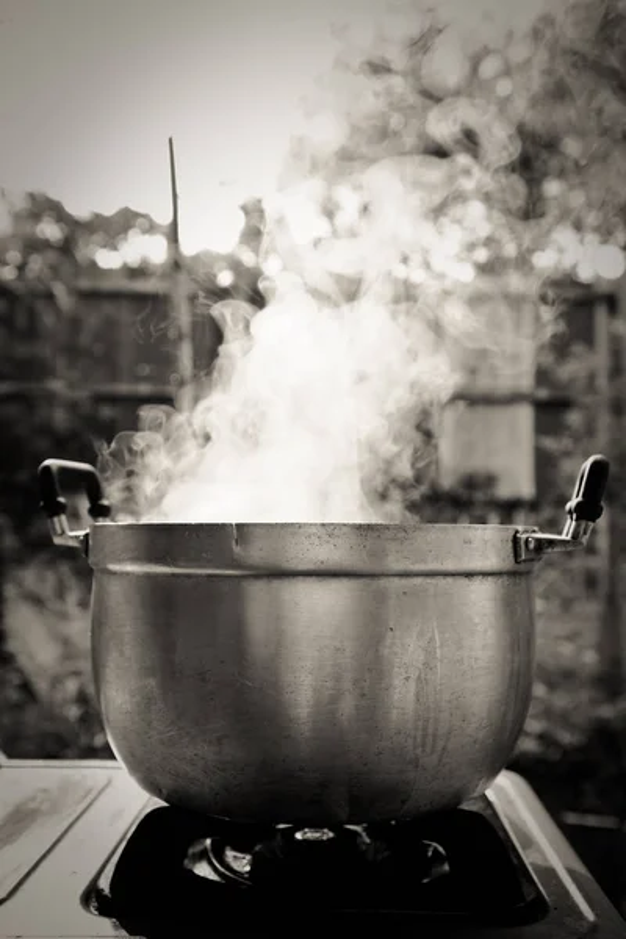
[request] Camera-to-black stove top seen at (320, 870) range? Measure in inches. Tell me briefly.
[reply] Approximately 35.2 inches.
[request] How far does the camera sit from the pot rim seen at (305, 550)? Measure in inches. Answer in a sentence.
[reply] It's roughly 32.2 inches from the lens.
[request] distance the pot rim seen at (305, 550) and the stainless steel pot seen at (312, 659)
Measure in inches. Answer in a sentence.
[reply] That's roughly 2.8 inches.
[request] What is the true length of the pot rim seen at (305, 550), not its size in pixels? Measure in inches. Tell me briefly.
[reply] Maybe 11.4 inches.
